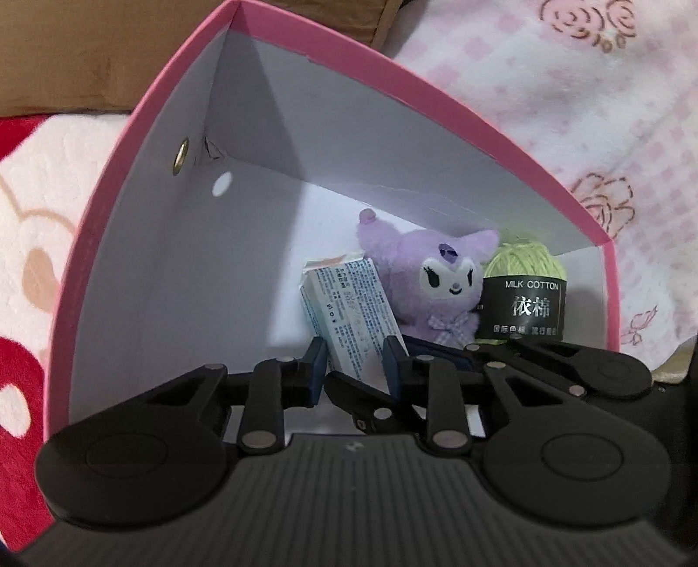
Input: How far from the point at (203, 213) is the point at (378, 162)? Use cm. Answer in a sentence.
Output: The direct distance between the point at (378, 162) and the point at (203, 213) works out to 10.1 cm.
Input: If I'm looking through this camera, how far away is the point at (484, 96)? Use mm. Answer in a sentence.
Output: The camera is separated from the point at (484, 96) by 162 mm.
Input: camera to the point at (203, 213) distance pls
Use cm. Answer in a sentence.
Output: In camera coordinates, the point at (203, 213) has a depth of 16.6 cm.
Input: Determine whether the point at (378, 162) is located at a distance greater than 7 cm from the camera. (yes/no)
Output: Yes.
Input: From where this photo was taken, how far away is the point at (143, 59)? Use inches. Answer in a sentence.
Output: The z-distance from the camera to the point at (143, 59) is 4.6 in.
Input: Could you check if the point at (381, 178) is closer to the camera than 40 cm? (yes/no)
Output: Yes.
